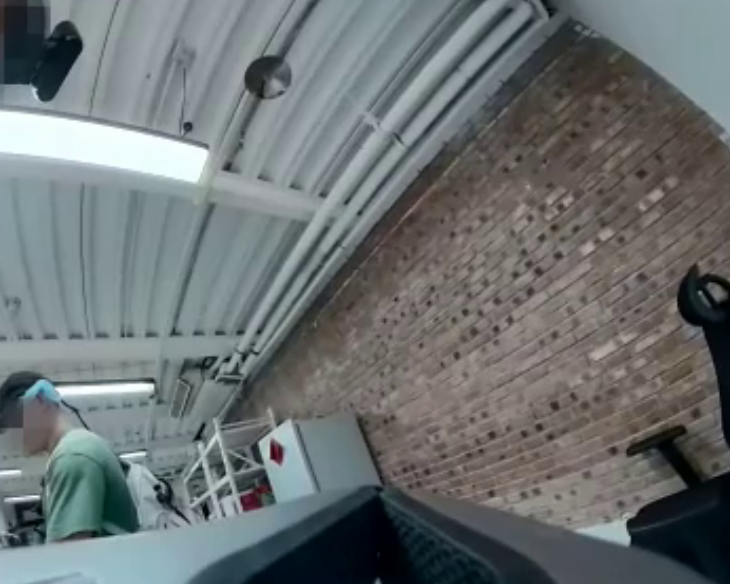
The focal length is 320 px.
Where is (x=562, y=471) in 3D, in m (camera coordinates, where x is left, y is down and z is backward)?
(-0.864, 0.773, -1.115)

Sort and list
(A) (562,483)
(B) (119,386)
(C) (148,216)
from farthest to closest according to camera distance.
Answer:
1. (B) (119,386)
2. (C) (148,216)
3. (A) (562,483)

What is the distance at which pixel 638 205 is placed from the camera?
3.338ft

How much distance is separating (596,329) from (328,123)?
181.9 centimetres

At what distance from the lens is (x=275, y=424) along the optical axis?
9.668ft

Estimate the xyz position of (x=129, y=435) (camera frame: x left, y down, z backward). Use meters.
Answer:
(3.269, 1.892, -3.567)

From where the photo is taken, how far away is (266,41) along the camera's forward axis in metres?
1.318

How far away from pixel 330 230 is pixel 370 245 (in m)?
0.291

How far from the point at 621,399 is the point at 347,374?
1.715m

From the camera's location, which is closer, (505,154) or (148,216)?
(505,154)

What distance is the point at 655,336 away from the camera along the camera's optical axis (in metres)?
0.933

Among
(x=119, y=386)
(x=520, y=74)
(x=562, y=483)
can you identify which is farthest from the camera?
(x=119, y=386)

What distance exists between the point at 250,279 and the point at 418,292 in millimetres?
1553

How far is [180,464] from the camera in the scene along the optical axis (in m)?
4.061

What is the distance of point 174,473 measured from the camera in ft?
13.030

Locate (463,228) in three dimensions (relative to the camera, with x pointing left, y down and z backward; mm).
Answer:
(-516, -342, -1638)

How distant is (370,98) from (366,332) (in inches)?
58.36

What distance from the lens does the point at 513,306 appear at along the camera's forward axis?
139.2 centimetres

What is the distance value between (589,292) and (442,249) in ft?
2.627

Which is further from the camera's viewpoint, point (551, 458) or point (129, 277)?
point (129, 277)

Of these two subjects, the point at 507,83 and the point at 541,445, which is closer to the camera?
the point at 541,445

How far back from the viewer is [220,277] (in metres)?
2.521

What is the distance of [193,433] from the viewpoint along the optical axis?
13.467 feet
